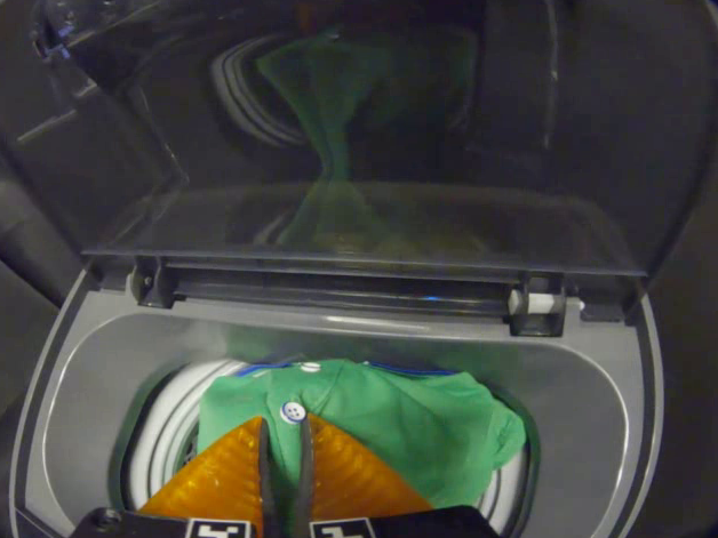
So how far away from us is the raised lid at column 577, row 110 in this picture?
around 11.9 cm
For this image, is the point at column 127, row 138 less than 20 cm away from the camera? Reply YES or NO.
YES
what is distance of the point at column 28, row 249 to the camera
around 62.4 cm
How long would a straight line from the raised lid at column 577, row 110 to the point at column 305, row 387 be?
around 17.7 cm
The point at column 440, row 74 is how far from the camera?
around 11.7 cm
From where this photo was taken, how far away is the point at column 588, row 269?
around 17.2 cm
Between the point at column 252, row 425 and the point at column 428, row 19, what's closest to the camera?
the point at column 428, row 19
